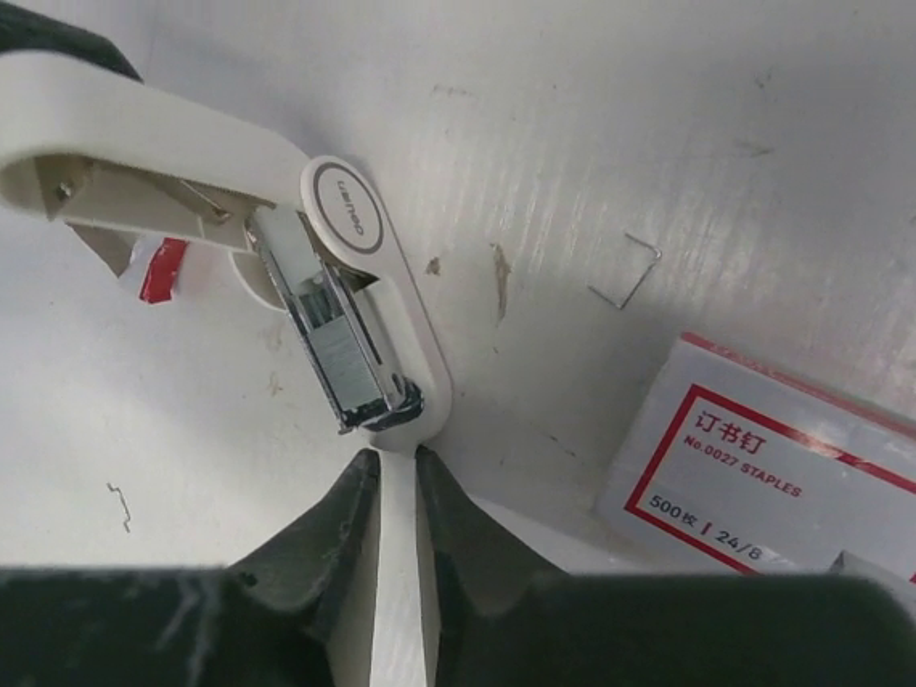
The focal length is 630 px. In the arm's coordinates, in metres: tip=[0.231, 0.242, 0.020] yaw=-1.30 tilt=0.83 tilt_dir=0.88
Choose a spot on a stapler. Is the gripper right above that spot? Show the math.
Stapler: at (103, 153)
Spot straight below the gripper: (410, 457)
Gap right in the image ≈ -0.014 m
Gap up in the image ≈ 0.064 m
Image right, in the arm's axes = (cos(yaw), sin(yaw)) = (cos(-1.30), sin(-1.30)) = (0.267, -0.964)
Image up, in the arm's axes = (-sin(yaw), cos(yaw)) = (0.964, 0.267)
Move = gap right × image right + gap up × image up = -0.014 × (0.267, -0.964) + 0.064 × (0.964, 0.267) = (0.058, 0.031) m
Target = tip + move = (0.231, 0.242) + (0.058, 0.031) = (0.289, 0.273) m
Distance to move = √(0.058² + 0.031²) = 0.066 m
Lined up (within 0.02 m)? 0.066 ≥ 0.02, so no
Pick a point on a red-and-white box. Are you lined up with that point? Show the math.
Red-and-white box: at (746, 472)
Spot straight below the gripper: (410, 457)
Gap right in the image ≈ 0.073 m
Gap up in the image ≈ 0.015 m, ignoring height (the point only appears below the landing spot because of the viewpoint)
Image right, in the arm's axes = (cos(yaw), sin(yaw)) = (cos(-1.30), sin(-1.30)) = (0.267, -0.964)
Image up, in the arm's axes = (-sin(yaw), cos(yaw)) = (0.964, 0.267)
Move = gap right × image right + gap up × image up = 0.073 × (0.267, -0.964) + 0.015 × (0.964, 0.267) = (0.034, -0.066) m
Target = tip + move = (0.231, 0.242) + (0.034, -0.066) = (0.265, 0.176) m
Distance to move = √(0.034² + (-0.066)²) = 0.074 m
Lined up (within 0.02 m)? 0.074 ≥ 0.02, so no
